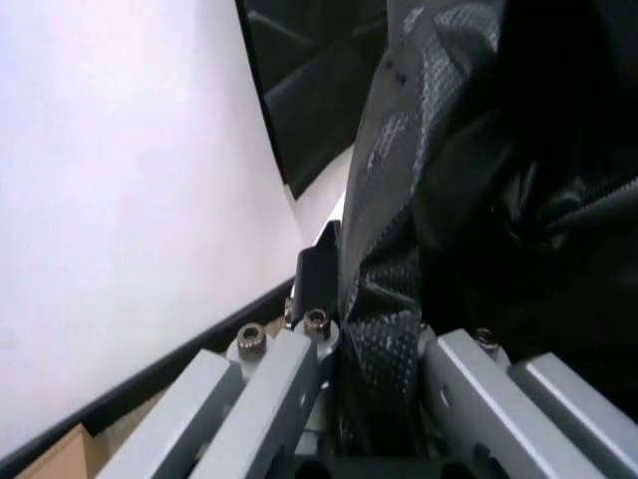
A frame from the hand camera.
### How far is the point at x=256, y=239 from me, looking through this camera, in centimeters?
The point at x=256, y=239 sits about 52.1 cm away.

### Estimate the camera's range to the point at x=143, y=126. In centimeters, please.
It's about 37.8 cm away.

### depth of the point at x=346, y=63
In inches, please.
It's about 16.3 in away.

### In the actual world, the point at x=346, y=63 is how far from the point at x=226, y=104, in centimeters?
About 15.8 cm.

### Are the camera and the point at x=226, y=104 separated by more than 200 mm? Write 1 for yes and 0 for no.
1

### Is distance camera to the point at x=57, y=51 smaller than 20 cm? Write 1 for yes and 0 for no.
0

